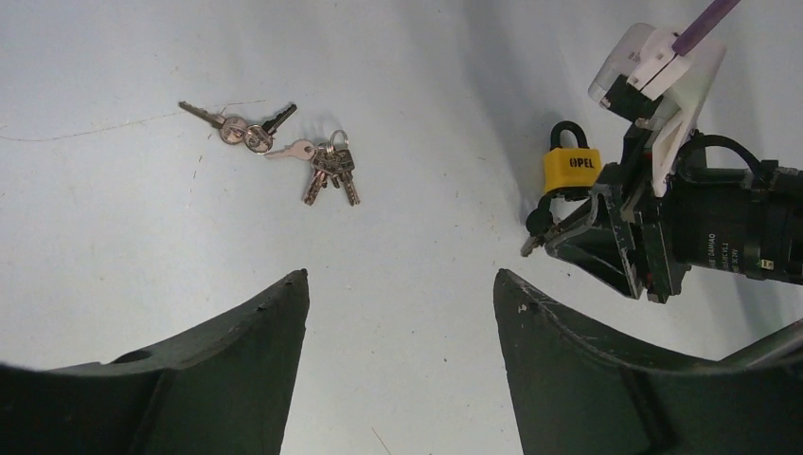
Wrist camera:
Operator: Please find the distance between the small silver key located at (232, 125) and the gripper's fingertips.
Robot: around 182mm
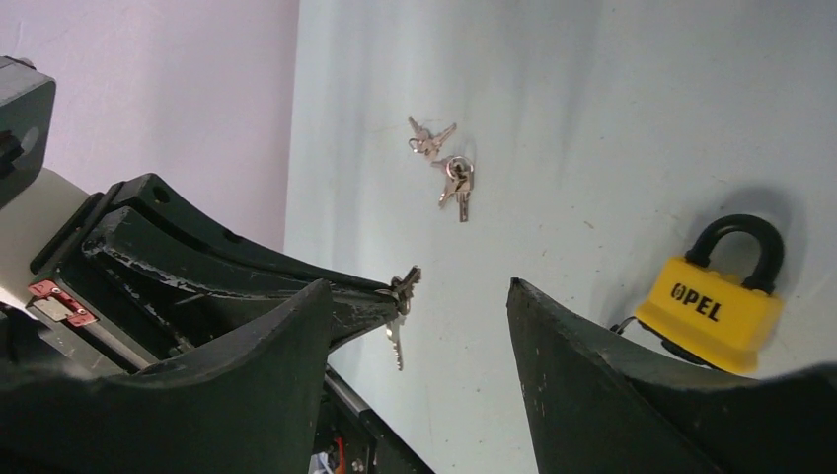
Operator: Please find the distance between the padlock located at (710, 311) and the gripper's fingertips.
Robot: around 126mm
